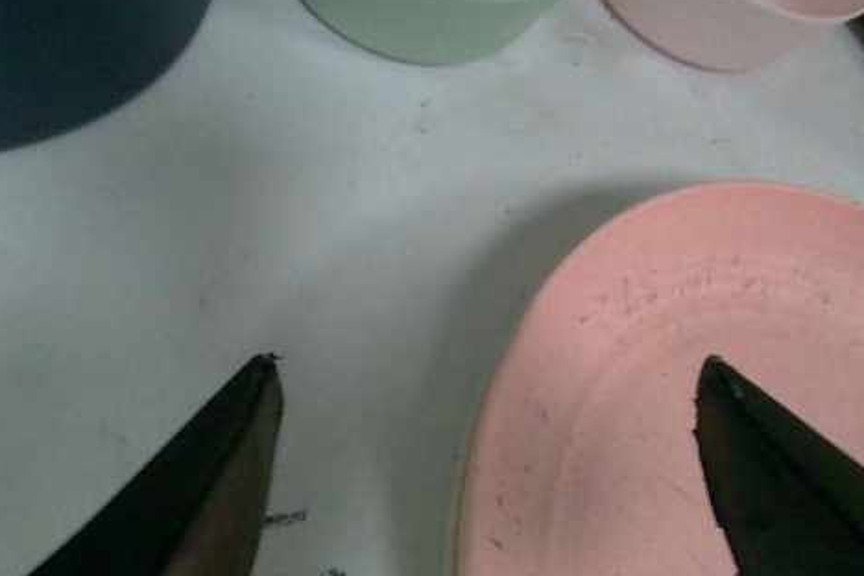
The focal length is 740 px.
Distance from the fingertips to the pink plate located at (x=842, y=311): 0.189 metres.
